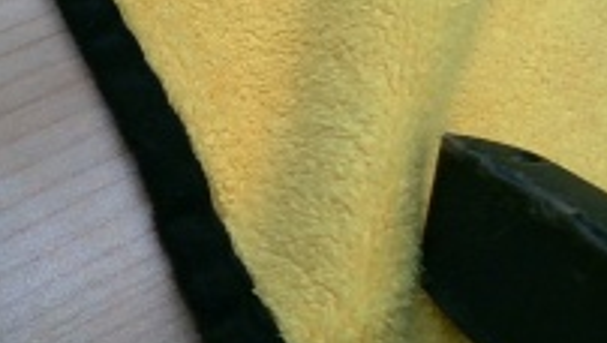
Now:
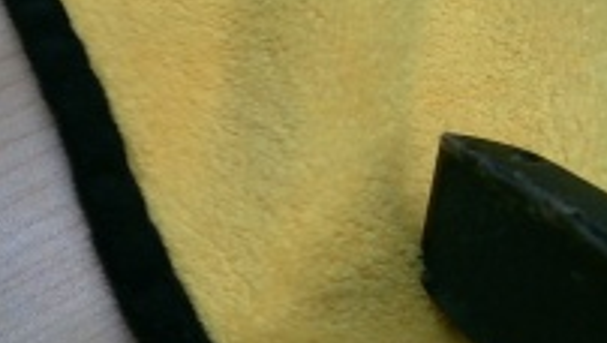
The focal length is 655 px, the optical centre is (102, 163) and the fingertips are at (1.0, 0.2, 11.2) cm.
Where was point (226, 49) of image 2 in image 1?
[297, 71]
